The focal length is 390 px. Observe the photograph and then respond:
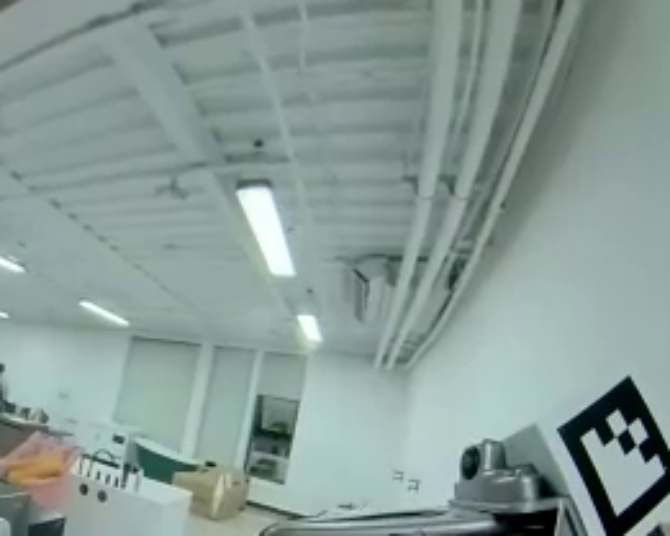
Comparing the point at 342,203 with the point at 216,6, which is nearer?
the point at 216,6

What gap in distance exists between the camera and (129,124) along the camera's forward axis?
2144 mm

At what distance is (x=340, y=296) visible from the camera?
15.242 feet

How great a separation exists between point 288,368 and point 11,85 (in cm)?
506.9

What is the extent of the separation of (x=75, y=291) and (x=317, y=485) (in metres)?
4.511

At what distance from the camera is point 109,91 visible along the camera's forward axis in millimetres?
1882

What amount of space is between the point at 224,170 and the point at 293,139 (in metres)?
0.451

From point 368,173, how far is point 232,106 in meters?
0.940

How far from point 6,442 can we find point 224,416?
322.8 cm

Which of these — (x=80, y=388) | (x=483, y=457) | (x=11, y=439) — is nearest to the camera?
(x=483, y=457)

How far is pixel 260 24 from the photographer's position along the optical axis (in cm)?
164.9

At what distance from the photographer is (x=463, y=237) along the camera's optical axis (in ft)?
9.497

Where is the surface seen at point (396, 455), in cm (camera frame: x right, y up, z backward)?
(101.3, -252.2, -536.9)

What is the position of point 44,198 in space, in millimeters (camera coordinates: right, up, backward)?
(-2407, 758, -2764)

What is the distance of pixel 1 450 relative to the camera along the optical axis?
3.073 meters

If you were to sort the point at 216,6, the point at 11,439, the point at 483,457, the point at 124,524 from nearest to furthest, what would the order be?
the point at 483,457
the point at 216,6
the point at 124,524
the point at 11,439

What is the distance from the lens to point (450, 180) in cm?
222.4

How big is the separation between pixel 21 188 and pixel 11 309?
3.166 meters

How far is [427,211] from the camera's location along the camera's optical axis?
2.262 meters

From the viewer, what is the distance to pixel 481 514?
154mm

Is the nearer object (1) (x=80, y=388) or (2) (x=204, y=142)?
(2) (x=204, y=142)

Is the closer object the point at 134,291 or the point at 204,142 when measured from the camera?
the point at 204,142

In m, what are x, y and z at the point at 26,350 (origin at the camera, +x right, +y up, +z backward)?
(-4.648, -1.129, -4.551)
